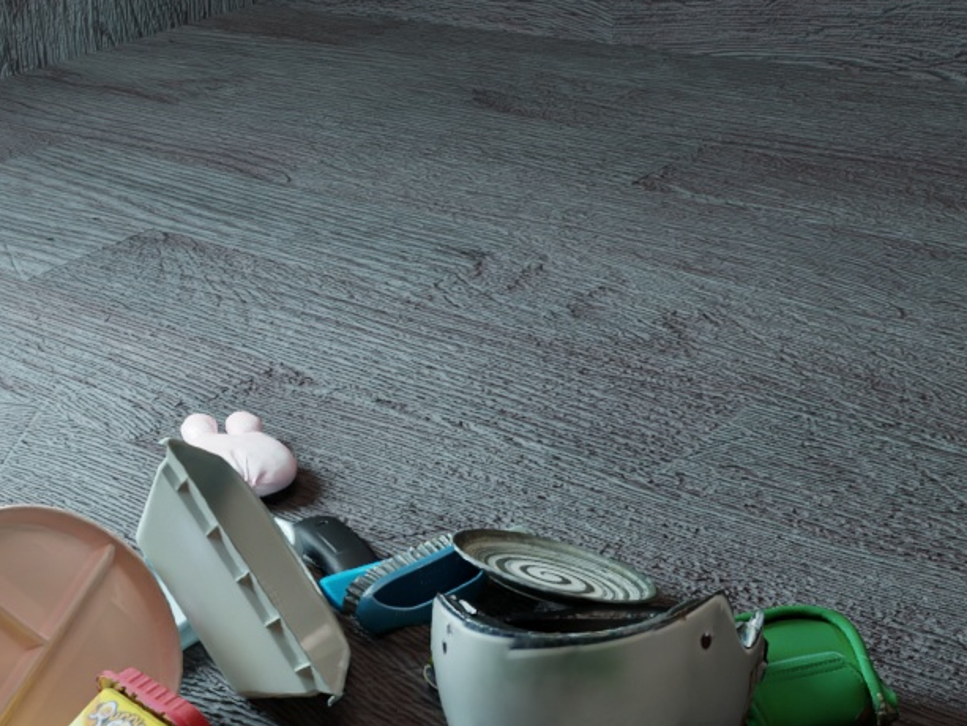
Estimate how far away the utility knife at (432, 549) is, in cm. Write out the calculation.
Edge pixels: (326, 595), (523, 525)
True span across the view ≈ 19.0 cm
Apparent span = √((523 − 326)² + (595 − 525)²) = 209 px
Focal length ≈ 1450 px
Depth = focal length × true span / apparent span = 1450 × 19.0 / 209 = 131.8 cm
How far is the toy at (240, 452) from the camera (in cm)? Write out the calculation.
Edge pixels: (190, 413), (288, 486)
True span across the view ≈ 12.6 cm
Apparent span = √((288 − 190)² + (486 − 413)²) = 122 px
Depth = focal length × true span / apparent span = 1450 × 12.6 / 122 = 149.8 cm
